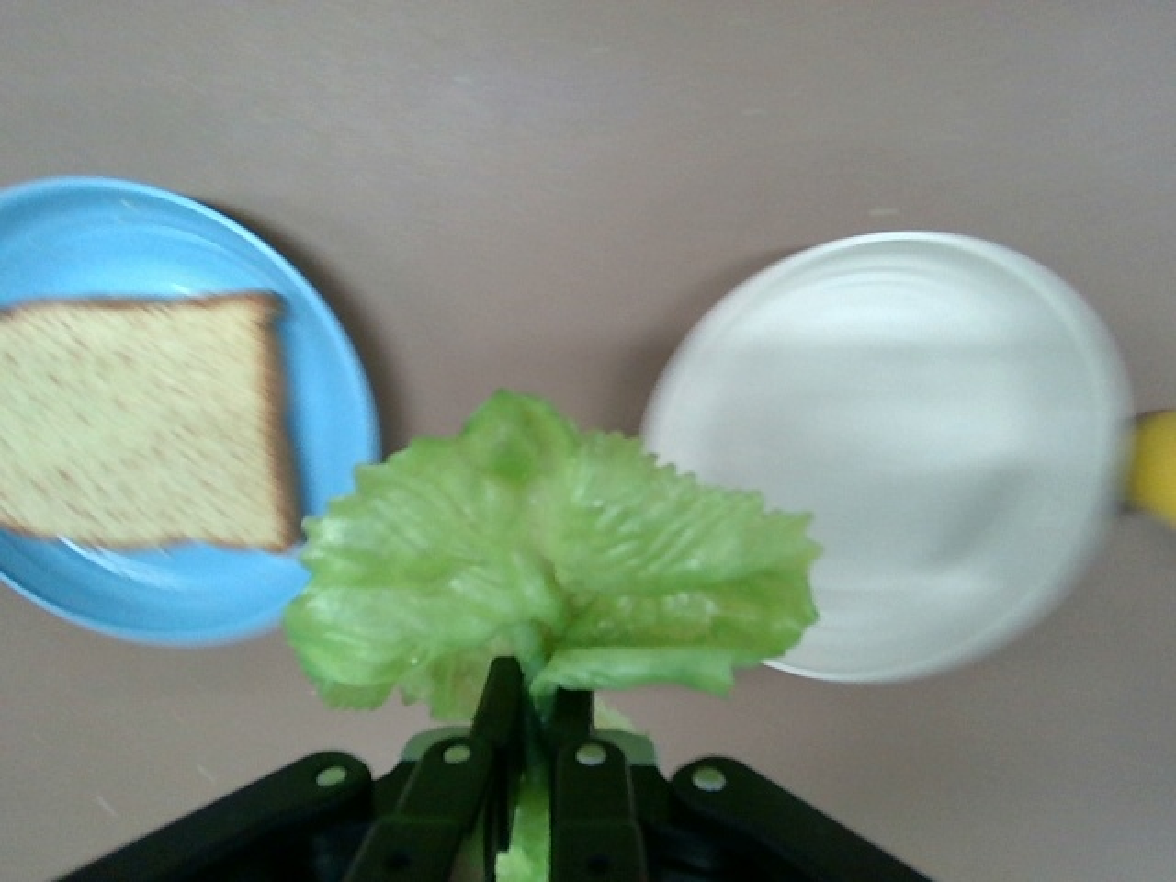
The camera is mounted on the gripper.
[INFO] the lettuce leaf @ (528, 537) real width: 0.06 m
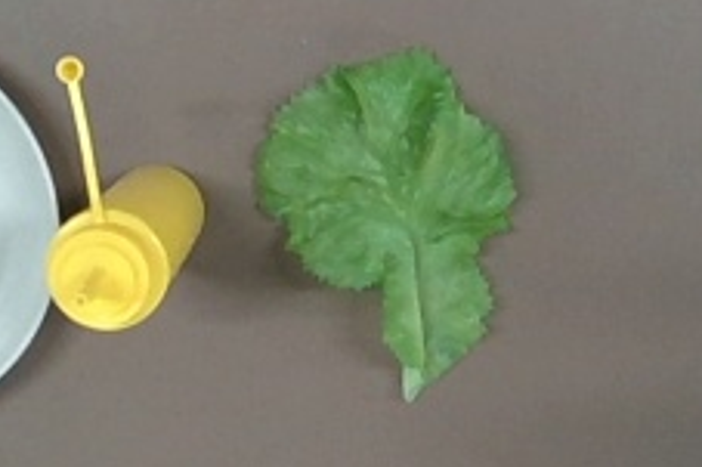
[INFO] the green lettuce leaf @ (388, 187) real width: 0.11 m
